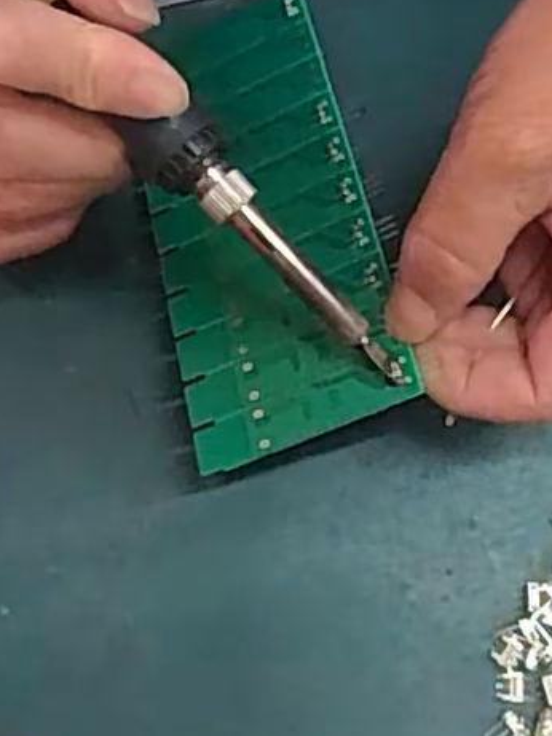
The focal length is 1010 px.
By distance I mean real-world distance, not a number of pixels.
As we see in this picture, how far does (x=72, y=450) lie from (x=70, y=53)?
122 millimetres

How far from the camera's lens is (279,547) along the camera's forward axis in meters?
0.29

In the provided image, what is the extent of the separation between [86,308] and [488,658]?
0.15 m

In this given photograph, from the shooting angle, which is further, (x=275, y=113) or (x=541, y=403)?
(x=275, y=113)

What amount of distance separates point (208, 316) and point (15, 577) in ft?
0.30

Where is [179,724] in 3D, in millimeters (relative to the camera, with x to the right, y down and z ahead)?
(-25, 94, 272)

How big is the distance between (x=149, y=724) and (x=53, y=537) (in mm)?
58

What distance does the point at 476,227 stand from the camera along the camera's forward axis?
22.1cm

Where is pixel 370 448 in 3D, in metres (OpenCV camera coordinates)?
(0.027, 0.023, 0.291)

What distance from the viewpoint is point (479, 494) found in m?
0.29

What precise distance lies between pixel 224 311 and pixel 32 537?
0.277 feet

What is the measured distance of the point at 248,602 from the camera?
0.28 m

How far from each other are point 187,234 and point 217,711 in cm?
13.2

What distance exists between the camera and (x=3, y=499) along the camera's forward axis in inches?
11.54

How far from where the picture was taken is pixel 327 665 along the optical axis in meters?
0.28

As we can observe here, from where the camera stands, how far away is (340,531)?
0.29 meters

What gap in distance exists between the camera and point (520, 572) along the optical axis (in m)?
0.28

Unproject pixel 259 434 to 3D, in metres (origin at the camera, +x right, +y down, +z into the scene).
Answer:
(-0.004, 0.017, 0.261)

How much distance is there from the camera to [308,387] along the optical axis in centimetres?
25.8
